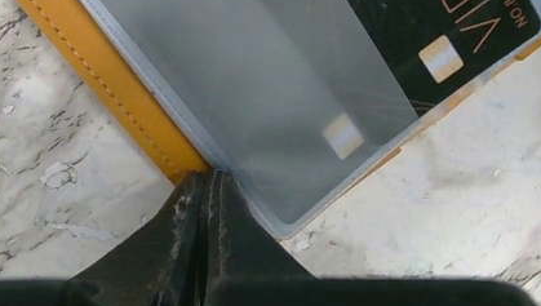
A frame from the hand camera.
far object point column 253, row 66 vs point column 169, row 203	point column 253, row 66
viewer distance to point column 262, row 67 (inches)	6
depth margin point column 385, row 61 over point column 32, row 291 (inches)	4
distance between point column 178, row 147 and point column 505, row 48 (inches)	4
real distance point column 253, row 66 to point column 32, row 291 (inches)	4
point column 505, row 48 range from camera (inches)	6
